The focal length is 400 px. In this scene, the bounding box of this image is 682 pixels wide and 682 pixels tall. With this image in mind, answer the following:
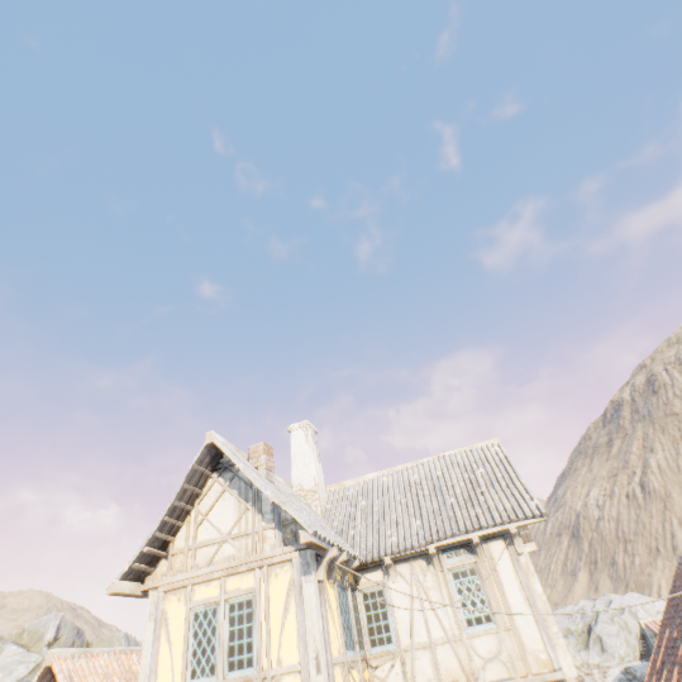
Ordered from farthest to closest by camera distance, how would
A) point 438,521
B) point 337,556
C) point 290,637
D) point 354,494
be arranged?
point 354,494
point 438,521
point 337,556
point 290,637

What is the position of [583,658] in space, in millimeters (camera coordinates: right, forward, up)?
(13610, 23686, -17857)

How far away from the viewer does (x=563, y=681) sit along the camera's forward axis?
912 centimetres

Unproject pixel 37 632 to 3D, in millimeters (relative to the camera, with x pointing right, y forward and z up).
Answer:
(-25756, 34812, -24633)

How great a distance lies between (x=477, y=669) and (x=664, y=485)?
63280 mm

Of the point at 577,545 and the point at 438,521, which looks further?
the point at 577,545

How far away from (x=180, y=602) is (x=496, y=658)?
7307 millimetres

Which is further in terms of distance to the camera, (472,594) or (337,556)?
(472,594)

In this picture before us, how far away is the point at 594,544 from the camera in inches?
2380

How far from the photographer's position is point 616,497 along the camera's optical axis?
2485 inches

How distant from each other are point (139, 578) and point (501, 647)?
8580 millimetres

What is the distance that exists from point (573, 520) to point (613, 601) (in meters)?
47.4

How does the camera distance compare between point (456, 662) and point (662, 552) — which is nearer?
point (456, 662)

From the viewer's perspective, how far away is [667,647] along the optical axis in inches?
506

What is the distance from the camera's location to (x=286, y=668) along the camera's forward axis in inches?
316

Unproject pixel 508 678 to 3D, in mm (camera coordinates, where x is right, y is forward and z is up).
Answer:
(3680, 9322, -7484)

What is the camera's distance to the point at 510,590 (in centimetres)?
1016

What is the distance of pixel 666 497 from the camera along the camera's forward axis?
54.6 metres

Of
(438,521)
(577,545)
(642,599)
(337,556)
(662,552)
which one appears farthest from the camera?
(577,545)

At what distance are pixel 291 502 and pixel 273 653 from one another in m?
3.05

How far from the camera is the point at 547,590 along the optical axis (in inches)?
2503

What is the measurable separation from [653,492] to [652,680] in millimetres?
55996

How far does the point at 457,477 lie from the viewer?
12992 mm
